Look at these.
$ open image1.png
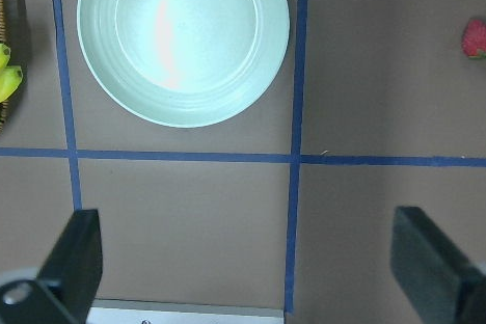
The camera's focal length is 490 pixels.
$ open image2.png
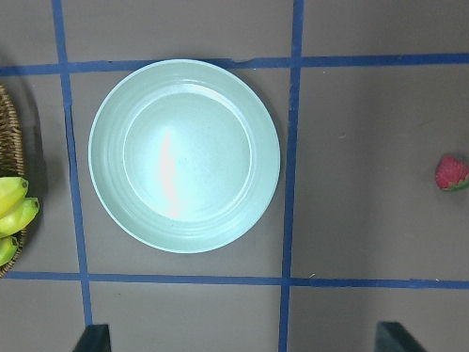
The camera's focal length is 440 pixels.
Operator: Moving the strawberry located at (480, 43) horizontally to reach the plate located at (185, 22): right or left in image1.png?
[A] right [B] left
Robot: B
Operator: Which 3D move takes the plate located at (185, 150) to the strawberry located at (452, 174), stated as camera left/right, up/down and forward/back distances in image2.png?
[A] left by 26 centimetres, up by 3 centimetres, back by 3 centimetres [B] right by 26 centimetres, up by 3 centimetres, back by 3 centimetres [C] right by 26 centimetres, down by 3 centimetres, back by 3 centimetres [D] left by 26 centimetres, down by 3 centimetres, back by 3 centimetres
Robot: C
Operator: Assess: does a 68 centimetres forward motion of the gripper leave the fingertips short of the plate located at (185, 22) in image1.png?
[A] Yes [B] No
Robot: B
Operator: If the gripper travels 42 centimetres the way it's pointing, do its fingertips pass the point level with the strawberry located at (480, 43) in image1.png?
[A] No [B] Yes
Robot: B
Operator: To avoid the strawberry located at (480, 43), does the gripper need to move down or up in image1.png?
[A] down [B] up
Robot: A
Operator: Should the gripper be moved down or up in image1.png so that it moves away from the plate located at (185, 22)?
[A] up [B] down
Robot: B
